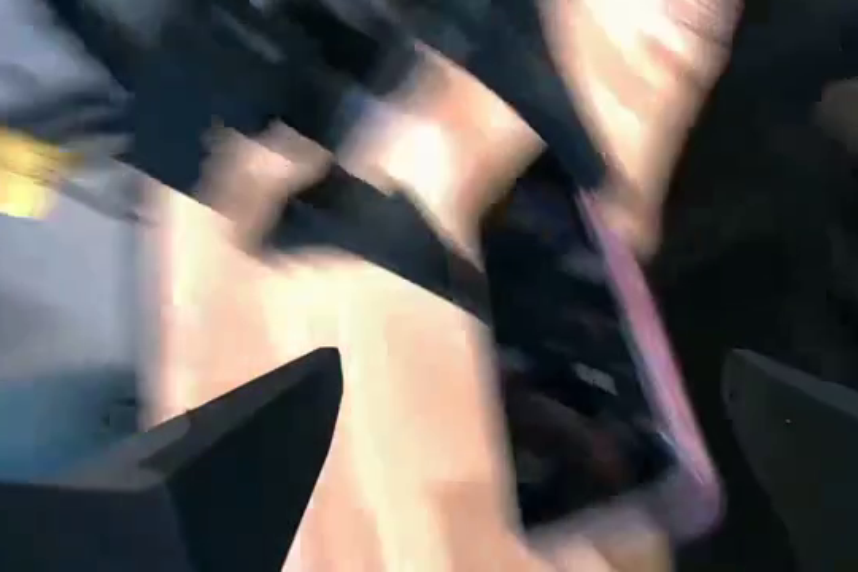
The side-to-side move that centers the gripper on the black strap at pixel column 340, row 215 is 7.0 cm to the left.
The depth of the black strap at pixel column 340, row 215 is 20.8 cm.
